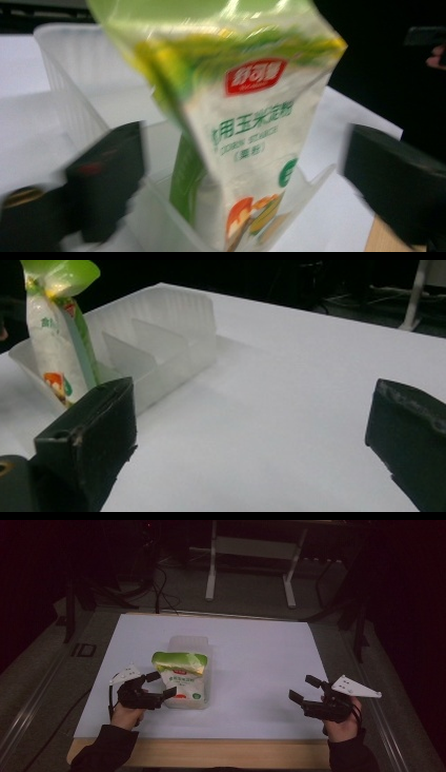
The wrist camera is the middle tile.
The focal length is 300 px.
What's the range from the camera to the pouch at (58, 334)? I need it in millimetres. 316 millimeters.
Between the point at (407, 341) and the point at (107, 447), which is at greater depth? The point at (407, 341).
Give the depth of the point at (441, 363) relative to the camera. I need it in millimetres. 385 millimeters.
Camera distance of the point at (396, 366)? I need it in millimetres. 391 millimeters.
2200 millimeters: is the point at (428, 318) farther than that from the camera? No.
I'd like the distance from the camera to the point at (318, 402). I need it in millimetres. 356 millimeters.
